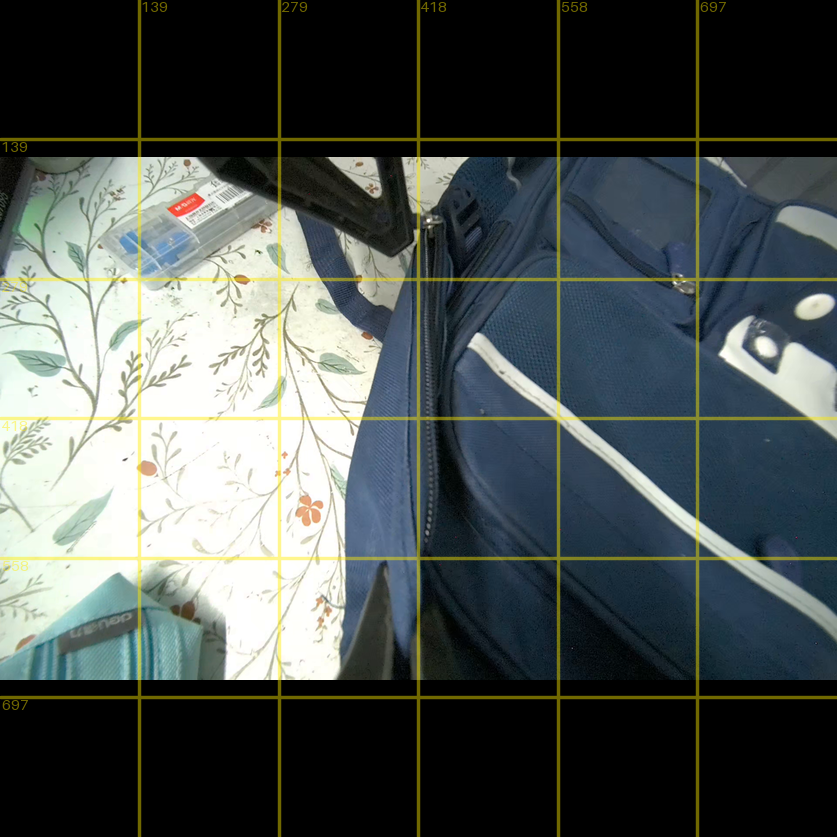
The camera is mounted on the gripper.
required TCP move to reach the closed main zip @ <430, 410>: 0.01 m right, 0.05 m up, 0.02 m forward
